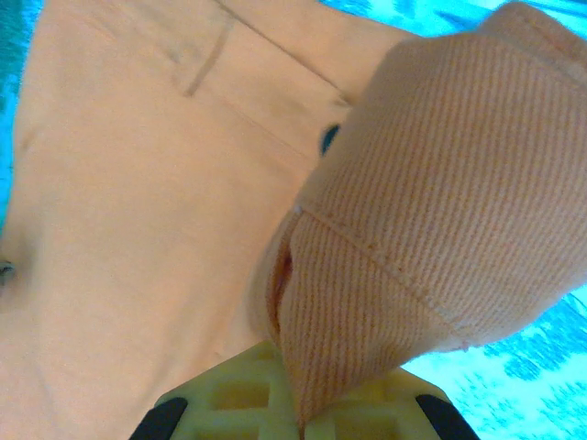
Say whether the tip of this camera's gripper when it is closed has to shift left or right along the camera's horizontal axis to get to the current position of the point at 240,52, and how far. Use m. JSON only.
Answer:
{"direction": "left", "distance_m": 0.034}

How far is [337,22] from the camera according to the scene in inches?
7.44

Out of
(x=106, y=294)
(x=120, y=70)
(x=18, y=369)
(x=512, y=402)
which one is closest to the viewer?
(x=512, y=402)

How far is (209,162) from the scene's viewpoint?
0.230m

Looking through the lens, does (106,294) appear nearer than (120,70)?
No

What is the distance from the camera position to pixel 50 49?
0.837ft

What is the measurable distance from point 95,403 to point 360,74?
0.344 metres

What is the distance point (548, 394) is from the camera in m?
0.189

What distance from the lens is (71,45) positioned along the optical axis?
24.9 centimetres

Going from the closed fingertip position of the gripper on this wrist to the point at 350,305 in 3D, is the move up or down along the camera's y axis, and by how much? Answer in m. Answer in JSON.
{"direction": "up", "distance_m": 0.019}

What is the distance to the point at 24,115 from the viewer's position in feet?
0.891

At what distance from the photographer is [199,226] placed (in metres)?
0.242

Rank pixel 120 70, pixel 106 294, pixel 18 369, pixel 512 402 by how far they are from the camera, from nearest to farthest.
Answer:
1. pixel 512 402
2. pixel 120 70
3. pixel 106 294
4. pixel 18 369

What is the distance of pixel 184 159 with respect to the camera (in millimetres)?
236

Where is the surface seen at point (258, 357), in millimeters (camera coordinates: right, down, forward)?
(-8, 30, 79)

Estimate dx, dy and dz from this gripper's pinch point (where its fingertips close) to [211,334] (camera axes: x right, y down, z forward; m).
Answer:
(-0.062, 0.047, 0.163)

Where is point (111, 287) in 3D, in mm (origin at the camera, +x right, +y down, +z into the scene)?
(-146, 53, 281)

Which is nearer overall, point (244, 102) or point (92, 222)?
point (244, 102)

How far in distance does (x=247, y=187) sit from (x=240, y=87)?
60 mm

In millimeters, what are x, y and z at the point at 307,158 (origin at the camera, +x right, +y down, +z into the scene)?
(7, -36, 208)

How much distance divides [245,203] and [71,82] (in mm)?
160

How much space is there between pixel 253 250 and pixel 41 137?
0.639 feet

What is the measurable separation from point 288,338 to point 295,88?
16.4cm

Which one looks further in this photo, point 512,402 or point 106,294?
point 106,294

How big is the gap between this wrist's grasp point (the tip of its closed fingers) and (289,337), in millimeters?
25

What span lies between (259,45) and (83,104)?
142mm

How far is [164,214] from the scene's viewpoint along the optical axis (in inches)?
9.85
